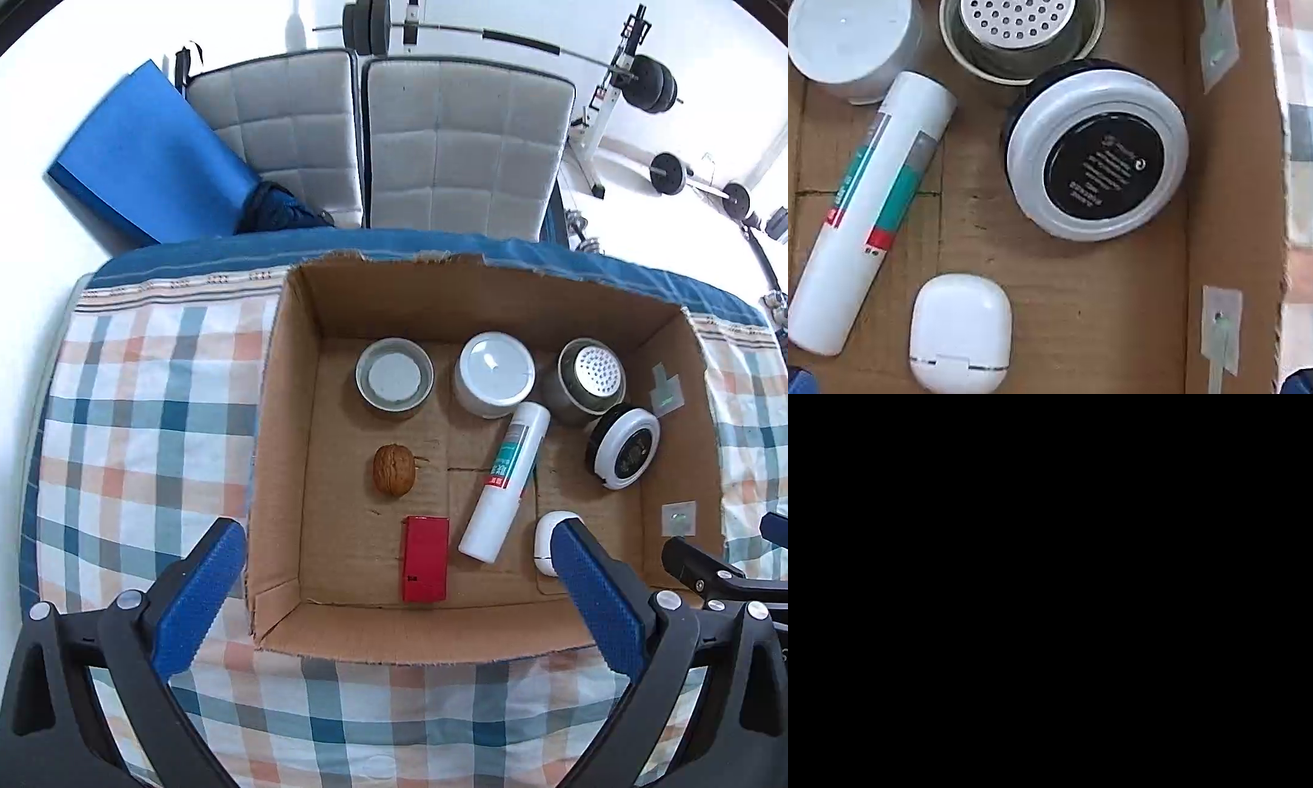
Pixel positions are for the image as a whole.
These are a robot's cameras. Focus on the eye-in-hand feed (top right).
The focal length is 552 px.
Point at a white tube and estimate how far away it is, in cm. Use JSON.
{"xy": [872, 216], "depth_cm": 21.5}
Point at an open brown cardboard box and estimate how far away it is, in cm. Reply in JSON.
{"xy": [1231, 162], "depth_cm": 18.1}
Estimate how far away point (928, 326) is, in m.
0.21
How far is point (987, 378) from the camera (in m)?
0.21
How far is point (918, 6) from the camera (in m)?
0.23
